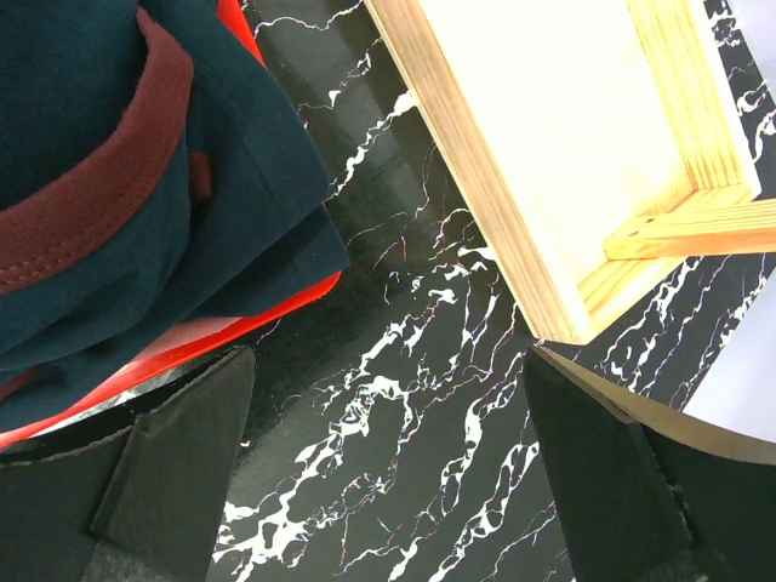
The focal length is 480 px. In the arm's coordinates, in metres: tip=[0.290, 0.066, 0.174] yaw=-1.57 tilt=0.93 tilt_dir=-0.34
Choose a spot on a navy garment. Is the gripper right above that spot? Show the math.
Navy garment: pixel (244, 251)
Spot straight below the gripper: (284, 324)
Offset right in the image ≈ -0.039 m
Offset up in the image ≈ 0.035 m
Image right, in the arm's axes = (cos(yaw), sin(yaw)) = (cos(-1.57), sin(-1.57)) = (0.001, -1.000)
Image up, in the arm's axes = (-sin(yaw), cos(yaw)) = (1.000, 0.001)
Move = offset right × image right + offset up × image up = -0.039 × (0.001, -1.000) + 0.035 × (1.000, 0.001) = (0.035, 0.039) m
New position = tip + move = (0.290, 0.066) + (0.035, 0.039) = (0.325, 0.105) m
Length of the move = √(0.035² + 0.039²) = 0.052 m
Lined up (within 0.02 m)? 0.052 ≥ 0.02, so no
